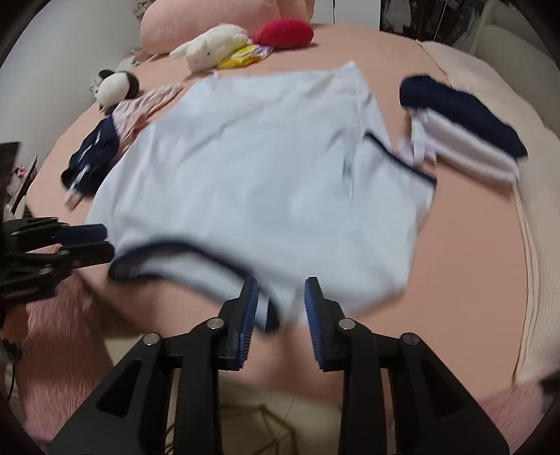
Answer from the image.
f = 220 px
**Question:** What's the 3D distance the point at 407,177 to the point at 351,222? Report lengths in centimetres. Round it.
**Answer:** 10cm or so.

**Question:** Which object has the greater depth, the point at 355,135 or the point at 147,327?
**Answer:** The point at 355,135, I'd say.

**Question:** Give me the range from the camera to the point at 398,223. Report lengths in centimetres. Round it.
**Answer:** Around 17cm.

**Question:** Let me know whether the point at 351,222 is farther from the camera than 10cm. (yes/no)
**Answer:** Yes

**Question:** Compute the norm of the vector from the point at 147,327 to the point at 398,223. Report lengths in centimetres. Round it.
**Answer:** roughly 26cm

